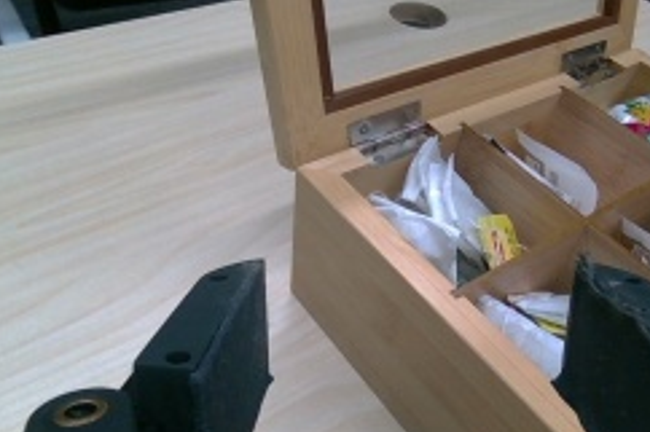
The hinge @ x=388, y=135 measures twenty millimetres across.
The range from the camera to the hinge @ x=388, y=135 is two hundred forty-three millimetres.
